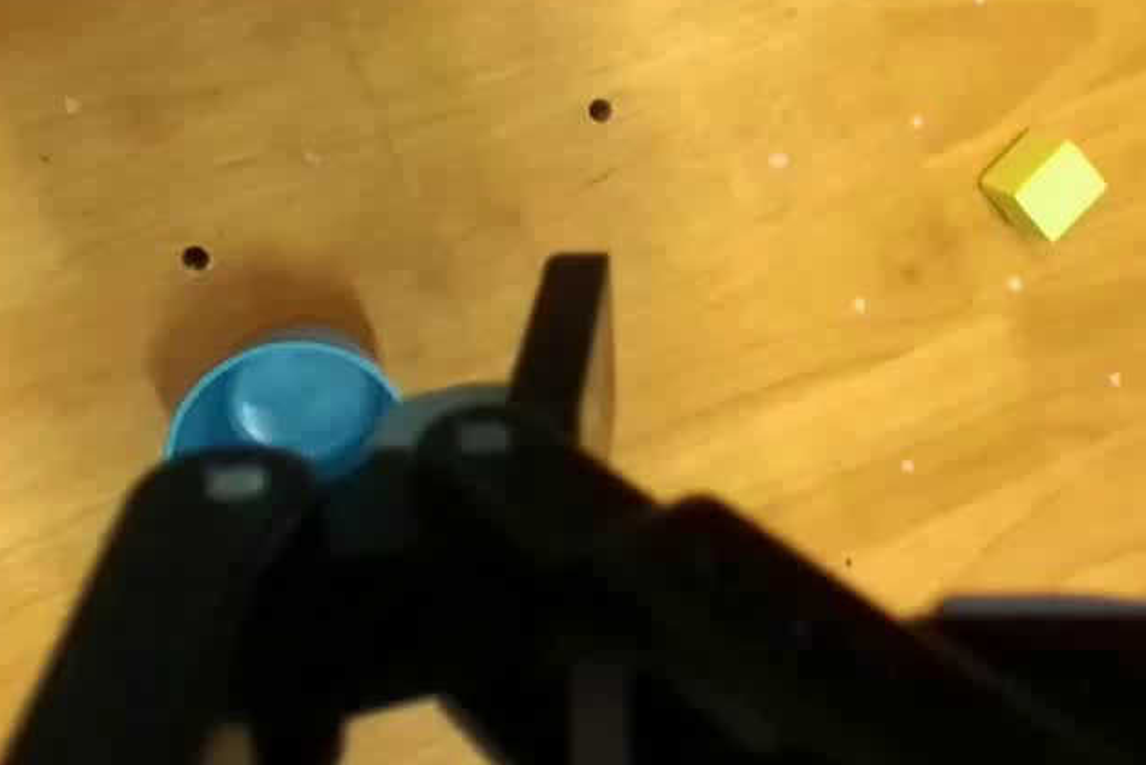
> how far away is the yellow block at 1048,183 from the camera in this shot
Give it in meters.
0.559 meters from the camera.
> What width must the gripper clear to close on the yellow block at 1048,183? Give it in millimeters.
roughly 43 millimeters
